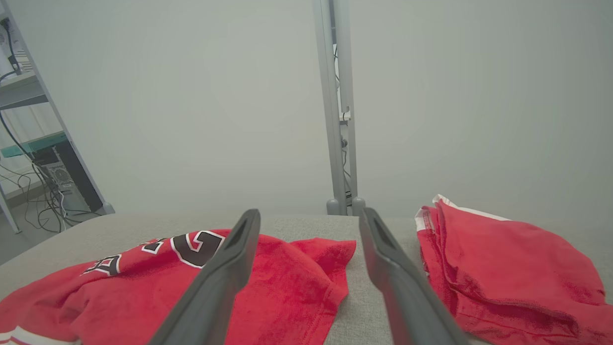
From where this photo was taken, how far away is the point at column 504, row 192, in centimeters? It's 62.2 cm away.
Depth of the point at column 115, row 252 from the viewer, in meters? About 0.394 m from the camera.
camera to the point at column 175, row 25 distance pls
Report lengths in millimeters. It's about 642 mm away.
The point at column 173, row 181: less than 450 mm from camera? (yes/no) No.
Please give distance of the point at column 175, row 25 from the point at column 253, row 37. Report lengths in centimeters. approx 22.3 cm
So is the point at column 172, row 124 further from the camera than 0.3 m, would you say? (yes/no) Yes.
